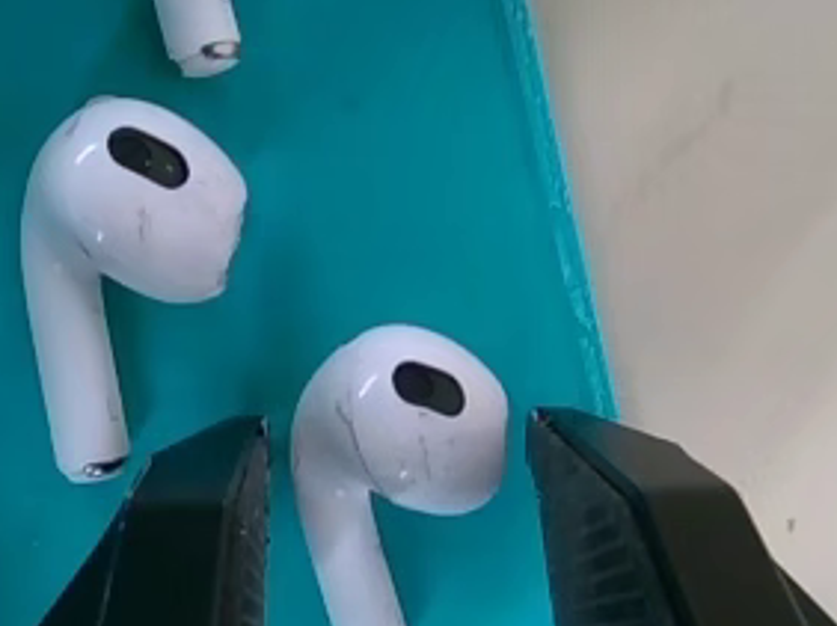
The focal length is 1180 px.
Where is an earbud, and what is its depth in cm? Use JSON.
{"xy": [408, 431], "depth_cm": 10.3}
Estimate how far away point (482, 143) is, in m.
0.126
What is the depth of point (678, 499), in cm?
7.6
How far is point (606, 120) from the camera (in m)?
0.120
